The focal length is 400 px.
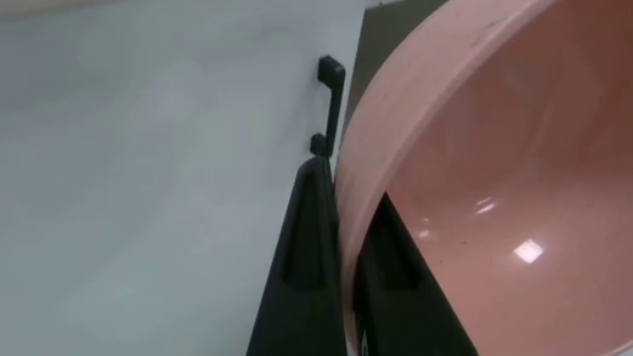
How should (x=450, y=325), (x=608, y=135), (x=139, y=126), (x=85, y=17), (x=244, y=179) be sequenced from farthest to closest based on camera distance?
1. (x=244, y=179)
2. (x=139, y=126)
3. (x=85, y=17)
4. (x=608, y=135)
5. (x=450, y=325)

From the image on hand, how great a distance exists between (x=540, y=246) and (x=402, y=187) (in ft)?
0.211

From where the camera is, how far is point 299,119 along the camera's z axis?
36.9cm

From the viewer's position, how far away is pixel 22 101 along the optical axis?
0.211 metres

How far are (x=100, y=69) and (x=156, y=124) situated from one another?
0.179 ft

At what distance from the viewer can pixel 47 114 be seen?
223 mm

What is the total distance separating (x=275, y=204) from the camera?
426 millimetres

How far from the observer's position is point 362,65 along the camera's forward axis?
391mm

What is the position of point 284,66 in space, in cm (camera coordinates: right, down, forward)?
(-2.5, -9.0, 31.9)

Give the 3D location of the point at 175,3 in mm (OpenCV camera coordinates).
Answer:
(-82, -102, 232)

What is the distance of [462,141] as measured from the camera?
0.141 metres

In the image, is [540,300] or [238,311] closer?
[540,300]

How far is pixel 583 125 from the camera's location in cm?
14.3

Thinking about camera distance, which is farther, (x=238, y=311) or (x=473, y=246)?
(x=238, y=311)

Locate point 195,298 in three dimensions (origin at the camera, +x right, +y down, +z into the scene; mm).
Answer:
(-135, 134, 433)

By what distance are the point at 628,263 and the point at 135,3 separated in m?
0.261

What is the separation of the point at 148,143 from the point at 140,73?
54mm

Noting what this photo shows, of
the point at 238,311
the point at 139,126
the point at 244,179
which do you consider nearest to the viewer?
the point at 139,126

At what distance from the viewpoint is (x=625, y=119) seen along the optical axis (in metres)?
0.138

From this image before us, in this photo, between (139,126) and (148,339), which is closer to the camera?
(139,126)

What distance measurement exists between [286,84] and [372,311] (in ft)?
0.931

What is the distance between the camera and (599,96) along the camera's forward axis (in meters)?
0.136

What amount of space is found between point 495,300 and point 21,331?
0.347 metres
